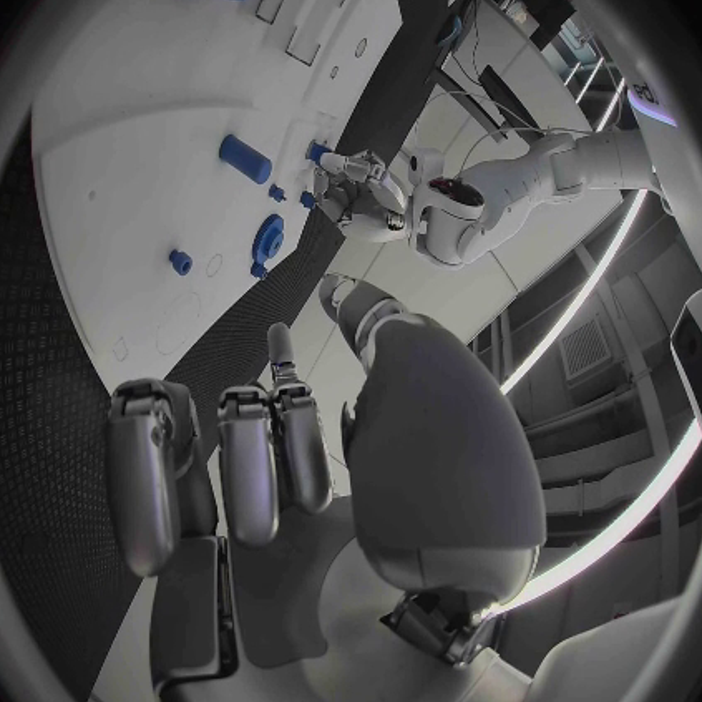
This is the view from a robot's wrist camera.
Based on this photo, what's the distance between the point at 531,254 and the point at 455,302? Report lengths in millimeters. 641 mm.
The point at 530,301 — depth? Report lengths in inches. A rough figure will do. 97 in.
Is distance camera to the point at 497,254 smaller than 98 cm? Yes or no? No.
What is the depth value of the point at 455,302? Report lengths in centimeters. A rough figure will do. 157 cm.
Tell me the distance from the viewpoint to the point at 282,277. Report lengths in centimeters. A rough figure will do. 53 cm.
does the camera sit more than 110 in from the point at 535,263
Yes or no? No.
